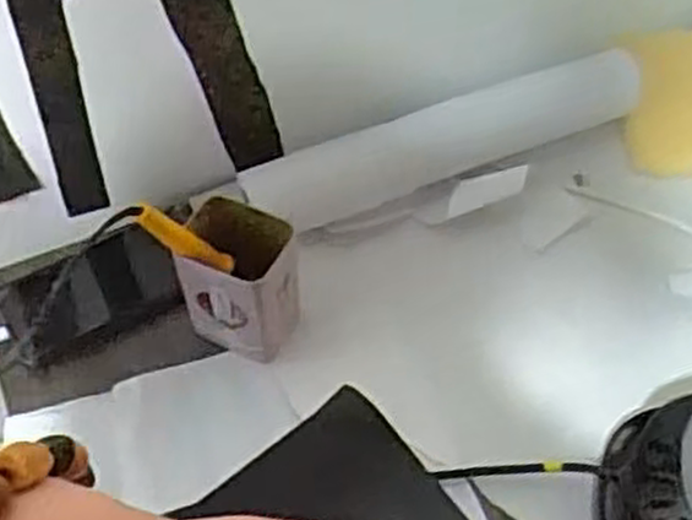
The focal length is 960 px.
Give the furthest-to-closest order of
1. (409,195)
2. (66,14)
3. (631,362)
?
(409,195)
(631,362)
(66,14)

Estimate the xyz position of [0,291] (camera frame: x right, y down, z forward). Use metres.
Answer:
(-0.274, 0.025, 0.767)

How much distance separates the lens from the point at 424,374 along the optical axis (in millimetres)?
729

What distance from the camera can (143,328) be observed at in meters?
0.746

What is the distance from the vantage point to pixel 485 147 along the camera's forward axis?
0.824m

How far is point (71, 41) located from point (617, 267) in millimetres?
446

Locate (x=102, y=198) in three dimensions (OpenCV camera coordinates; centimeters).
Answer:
(-19.4, -4.9, 76.9)

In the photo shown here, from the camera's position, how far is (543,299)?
75.9 centimetres

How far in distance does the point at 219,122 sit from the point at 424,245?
7.63 inches

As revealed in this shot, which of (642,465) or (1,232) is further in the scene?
(1,232)

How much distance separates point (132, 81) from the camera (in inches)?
27.07

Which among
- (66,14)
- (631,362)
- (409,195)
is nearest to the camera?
(66,14)

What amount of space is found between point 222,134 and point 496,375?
289 millimetres

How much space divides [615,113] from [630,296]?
17.9 cm

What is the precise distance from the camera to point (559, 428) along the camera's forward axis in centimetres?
70.4

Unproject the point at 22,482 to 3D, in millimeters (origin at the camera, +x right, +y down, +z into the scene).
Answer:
(-95, 65, 283)

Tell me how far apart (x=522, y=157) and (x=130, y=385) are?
1.248 feet

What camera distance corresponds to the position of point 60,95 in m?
0.682

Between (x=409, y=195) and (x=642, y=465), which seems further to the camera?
(x=409, y=195)

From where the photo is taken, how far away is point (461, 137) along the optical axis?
0.818m

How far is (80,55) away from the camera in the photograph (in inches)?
25.80

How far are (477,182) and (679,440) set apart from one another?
276 mm
